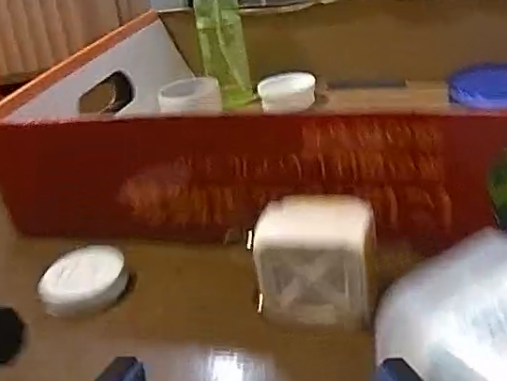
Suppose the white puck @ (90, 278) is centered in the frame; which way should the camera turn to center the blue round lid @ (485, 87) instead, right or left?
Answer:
right
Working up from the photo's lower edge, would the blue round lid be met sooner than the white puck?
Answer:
no
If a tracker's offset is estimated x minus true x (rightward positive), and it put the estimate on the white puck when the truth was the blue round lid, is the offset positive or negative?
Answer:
negative
